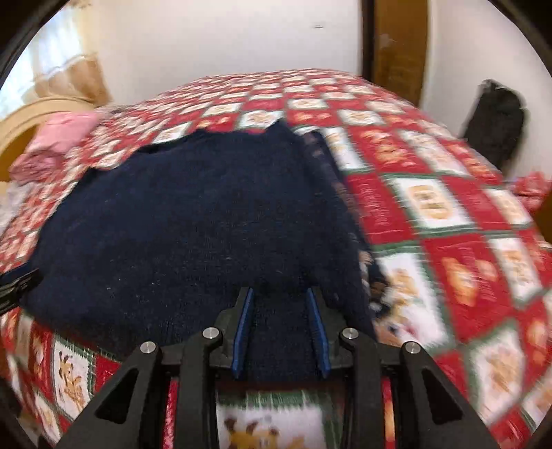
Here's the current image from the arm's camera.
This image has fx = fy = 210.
Input: Find the distance between point column 294, row 146 and the camera.
Output: 203 millimeters
Input: Is point column 422, row 270 nearer to the camera than point column 341, row 396, or the other way round?
Output: point column 341, row 396
Input: From the camera, how far is point column 309, row 361?
Output: 97 millimeters
Input: Measure point column 341, row 396 to point column 241, row 221, straight line.
Output: 132 millimeters
Input: Of the two, point column 392, row 243 and point column 173, row 276, which one is farther back?
Output: point column 392, row 243
Input: Find the distance between point column 241, row 221 and the camera.
Output: 148 millimeters
Input: What distance is there between point column 173, row 276 and point column 392, row 243?
Output: 166 millimeters
